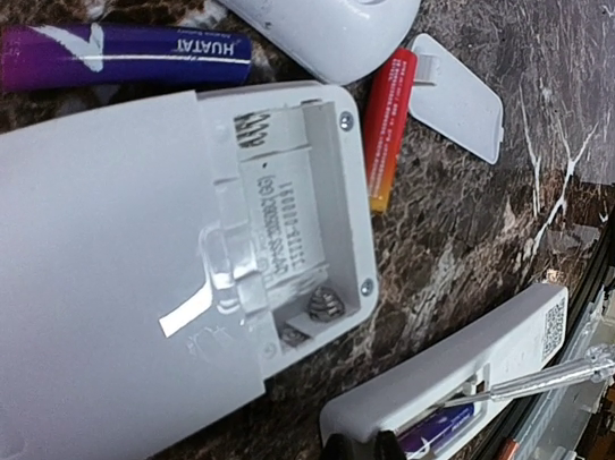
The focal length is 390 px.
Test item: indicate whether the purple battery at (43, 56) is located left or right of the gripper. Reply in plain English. To line up with the purple battery at (43, 56), the gripper must shift left.
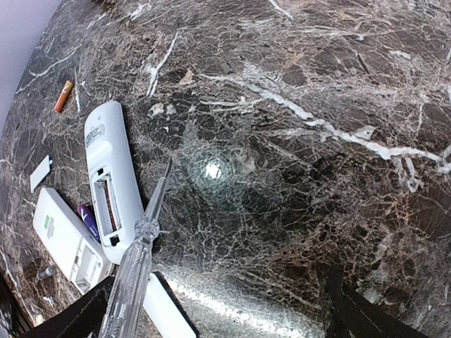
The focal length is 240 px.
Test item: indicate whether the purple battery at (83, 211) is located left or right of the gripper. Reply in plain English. To line up with the purple battery at (83, 211), the gripper must shift left.
